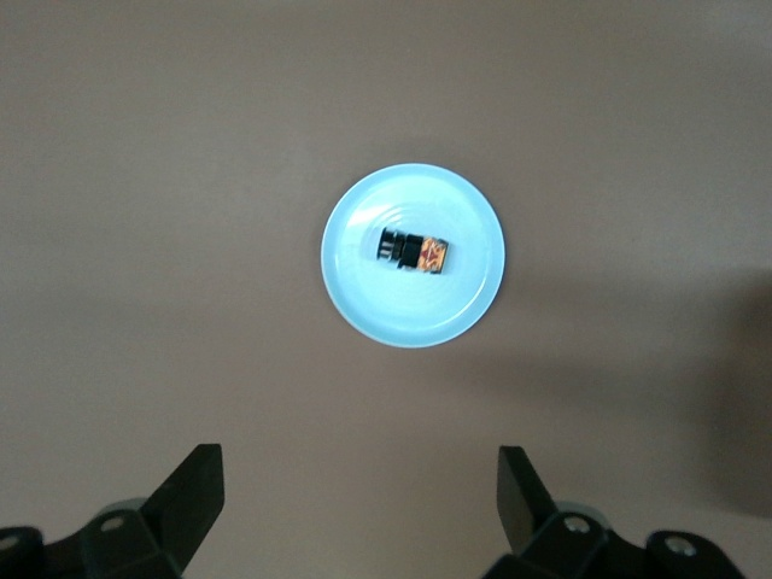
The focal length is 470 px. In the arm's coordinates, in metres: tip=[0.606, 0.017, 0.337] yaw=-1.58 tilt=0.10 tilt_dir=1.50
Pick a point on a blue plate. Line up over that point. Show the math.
Blue plate: pixel (405, 308)
Where the gripper would land: (412, 328)
Offset right in the image: about -0.007 m
Offset up in the image: about 0.021 m
Image right, in the arm's axes = (cos(yaw), sin(yaw)) = (cos(-1.58), sin(-1.58)) = (-0.009, -1.000)
Image up, in the arm's axes = (-sin(yaw), cos(yaw)) = (1.000, -0.009)
Move = offset right * image right + offset up * image up = -0.007 * (-0.009, -1.000) + 0.021 * (1.000, -0.009) = (0.021, 0.007) m
Goal = tip + move = (0.606, 0.017) + (0.021, 0.007) = (0.627, 0.024) m
Distance to move = sqrt(0.021^2 + 0.007^2) = 0.022 m
Lined up to begin with (within 0.02 m)? 0.022 >= 0.02, so no
